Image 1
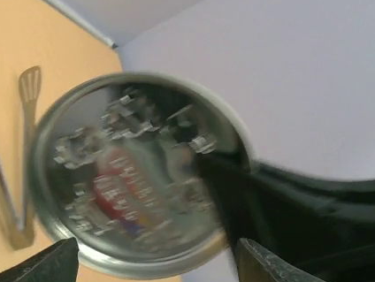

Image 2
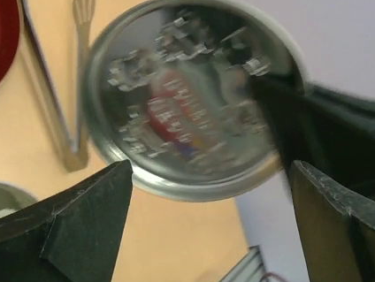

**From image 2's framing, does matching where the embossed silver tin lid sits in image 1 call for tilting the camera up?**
Yes

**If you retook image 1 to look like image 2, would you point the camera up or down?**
Down

